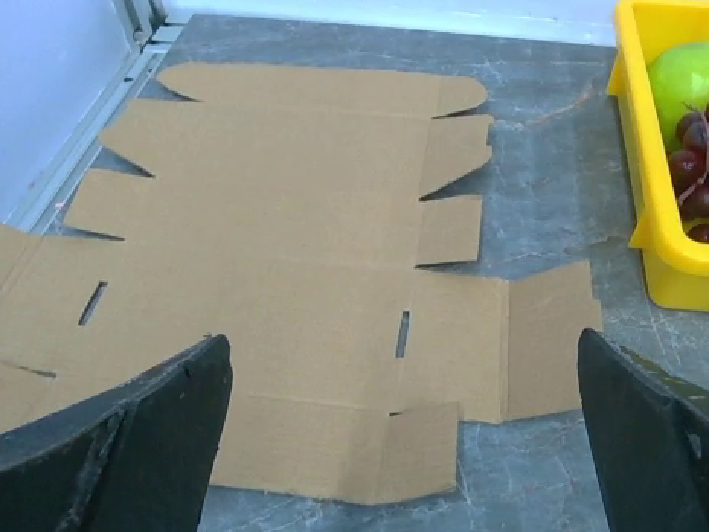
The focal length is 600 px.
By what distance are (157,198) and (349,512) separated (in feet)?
0.779

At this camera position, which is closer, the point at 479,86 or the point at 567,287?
the point at 567,287

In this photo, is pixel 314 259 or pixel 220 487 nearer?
pixel 220 487

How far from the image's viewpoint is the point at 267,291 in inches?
13.65

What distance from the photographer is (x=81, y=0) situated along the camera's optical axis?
513mm

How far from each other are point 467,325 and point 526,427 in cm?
6.4

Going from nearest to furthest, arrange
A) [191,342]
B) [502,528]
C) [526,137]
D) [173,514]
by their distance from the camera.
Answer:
[173,514], [502,528], [191,342], [526,137]

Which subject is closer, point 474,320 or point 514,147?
point 474,320

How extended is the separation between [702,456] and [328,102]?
40.4 cm

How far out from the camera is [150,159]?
16.66 inches

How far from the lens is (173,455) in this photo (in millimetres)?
116

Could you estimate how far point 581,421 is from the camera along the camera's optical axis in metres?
0.283

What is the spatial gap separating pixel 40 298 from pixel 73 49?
10.11 inches

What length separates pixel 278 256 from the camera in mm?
362

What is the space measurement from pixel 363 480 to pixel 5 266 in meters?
0.248

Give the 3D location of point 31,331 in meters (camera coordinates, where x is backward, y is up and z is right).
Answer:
(-0.341, -0.036, -0.175)

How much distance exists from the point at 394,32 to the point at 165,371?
44.9cm

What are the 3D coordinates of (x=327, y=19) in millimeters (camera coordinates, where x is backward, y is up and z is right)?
(-545, 223, -24)

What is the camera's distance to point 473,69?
469mm

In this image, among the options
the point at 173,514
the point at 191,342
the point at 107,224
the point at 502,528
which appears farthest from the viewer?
the point at 107,224

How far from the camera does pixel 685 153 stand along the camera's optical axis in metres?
0.318

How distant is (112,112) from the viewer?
19.31 inches

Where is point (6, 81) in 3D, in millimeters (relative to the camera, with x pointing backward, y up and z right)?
(-448, 131, -246)
